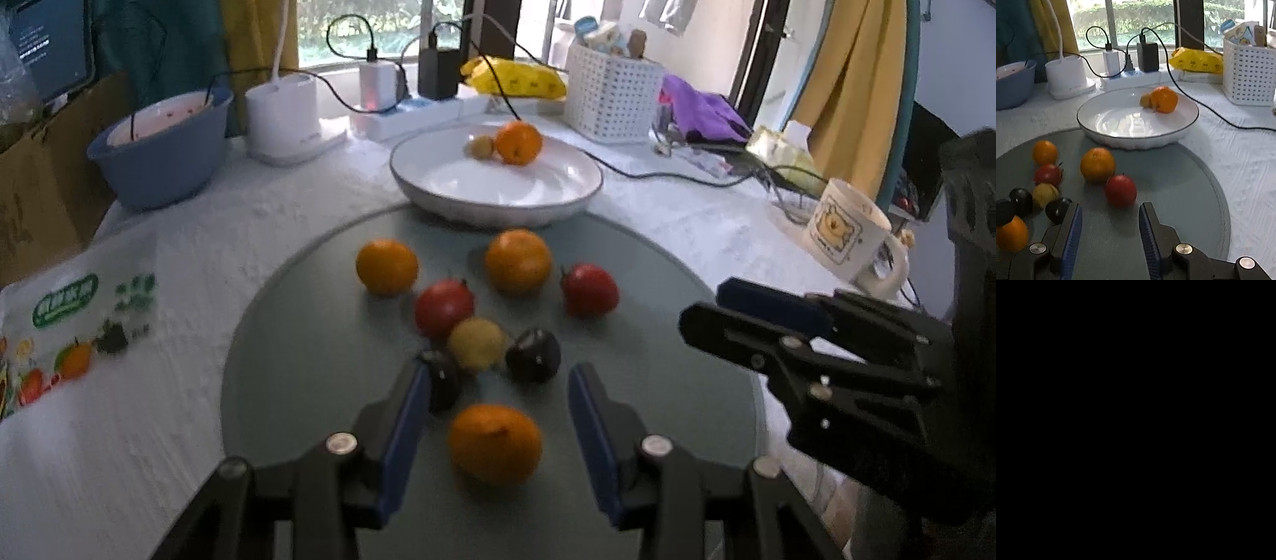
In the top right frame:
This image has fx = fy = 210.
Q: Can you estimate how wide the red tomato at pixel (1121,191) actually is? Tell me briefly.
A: I'd put it at 3.0 centimetres.
